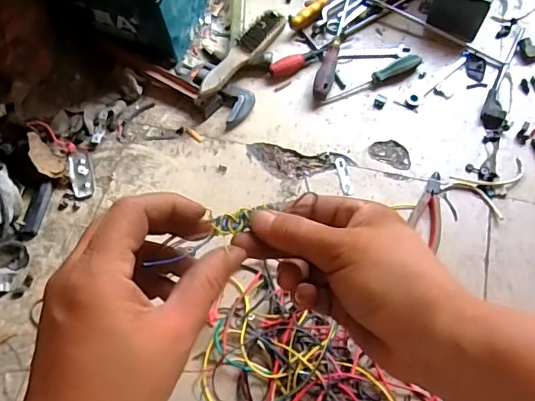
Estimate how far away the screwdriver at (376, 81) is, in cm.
87.0
